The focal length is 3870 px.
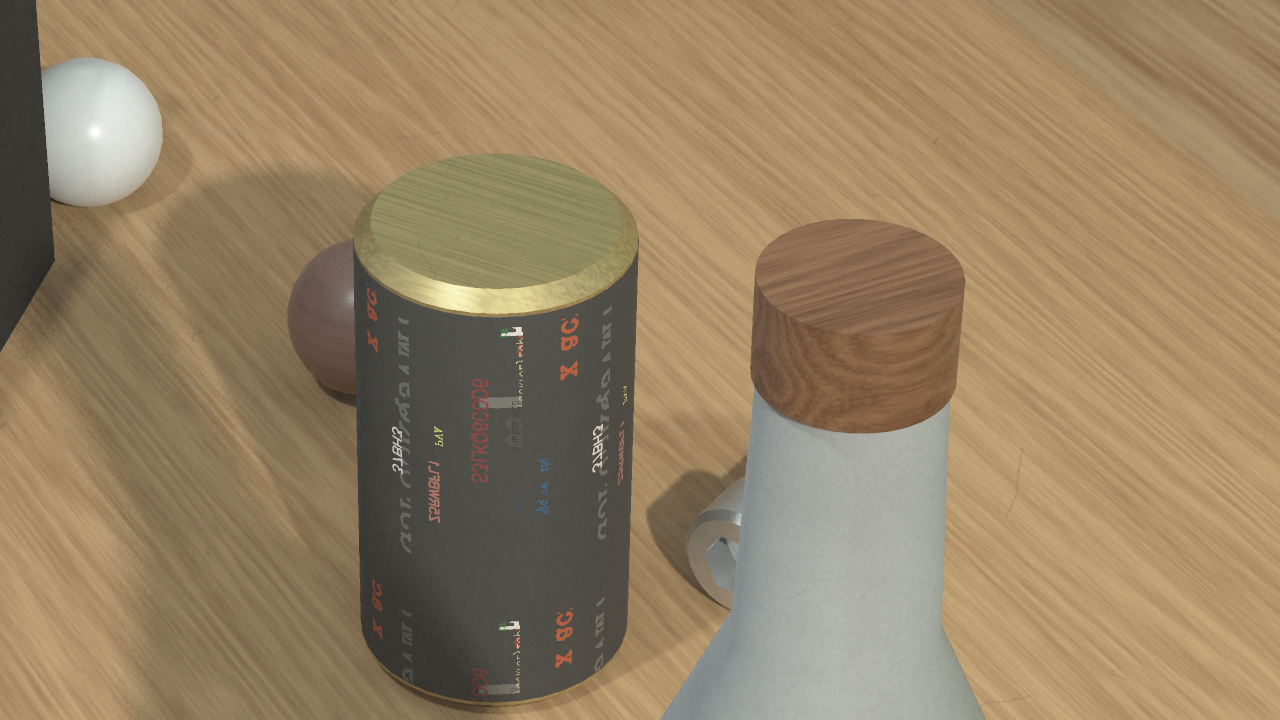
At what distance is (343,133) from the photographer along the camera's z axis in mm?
1155

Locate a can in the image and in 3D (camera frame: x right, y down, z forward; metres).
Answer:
(494,426), at (-0.033, 0.015, 0.885)

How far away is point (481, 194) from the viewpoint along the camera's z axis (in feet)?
2.96

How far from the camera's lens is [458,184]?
2.966ft

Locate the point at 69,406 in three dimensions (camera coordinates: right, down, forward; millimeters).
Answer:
(-153, 12, 1036)

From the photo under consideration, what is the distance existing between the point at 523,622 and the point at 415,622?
0.03 m

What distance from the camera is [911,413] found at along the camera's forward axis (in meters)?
0.55

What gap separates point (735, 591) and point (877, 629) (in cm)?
2.5

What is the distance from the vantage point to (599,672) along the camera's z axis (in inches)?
37.13

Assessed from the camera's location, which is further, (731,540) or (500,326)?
(731,540)

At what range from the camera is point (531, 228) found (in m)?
0.89

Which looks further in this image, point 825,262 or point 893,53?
point 893,53

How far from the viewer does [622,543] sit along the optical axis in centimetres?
93.2

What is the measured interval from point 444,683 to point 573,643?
3.3cm

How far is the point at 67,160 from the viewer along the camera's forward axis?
1091 mm

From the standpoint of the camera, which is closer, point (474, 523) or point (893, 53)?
point (474, 523)

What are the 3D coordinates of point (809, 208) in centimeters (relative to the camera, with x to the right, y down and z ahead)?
(4.9, -4.4, 112.7)

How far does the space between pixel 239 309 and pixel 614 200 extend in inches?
8.14
